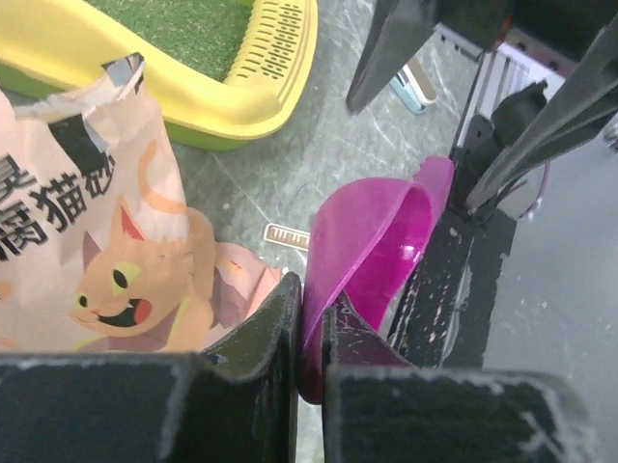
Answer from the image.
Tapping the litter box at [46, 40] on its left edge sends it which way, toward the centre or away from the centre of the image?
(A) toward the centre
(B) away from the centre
(A)
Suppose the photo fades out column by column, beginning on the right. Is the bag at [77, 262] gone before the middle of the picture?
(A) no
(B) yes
(A)
